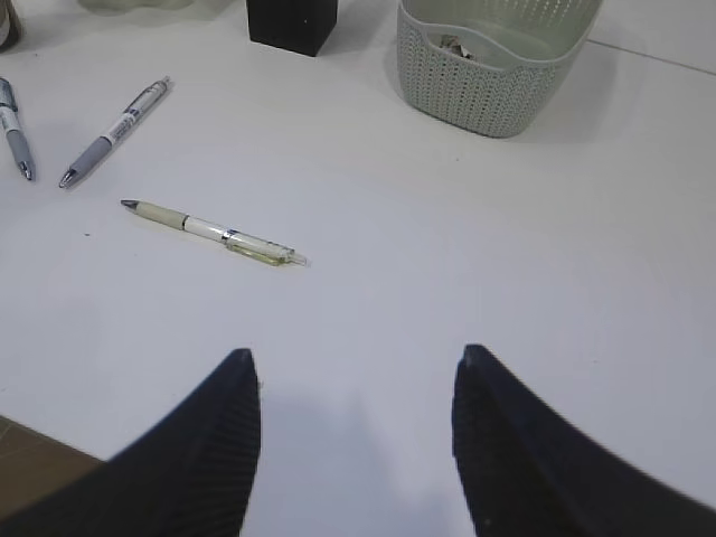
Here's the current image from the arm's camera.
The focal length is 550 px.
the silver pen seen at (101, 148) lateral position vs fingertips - left by 19.9 centimetres
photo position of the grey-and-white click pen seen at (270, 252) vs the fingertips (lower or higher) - higher
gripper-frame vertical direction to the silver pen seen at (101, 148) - down
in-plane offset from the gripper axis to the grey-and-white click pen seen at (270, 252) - left by 5.7 centimetres; down by 9.5 centimetres
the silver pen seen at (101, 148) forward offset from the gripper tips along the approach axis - 34.7 centimetres
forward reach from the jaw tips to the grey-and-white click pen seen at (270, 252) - 26.3 centimetres
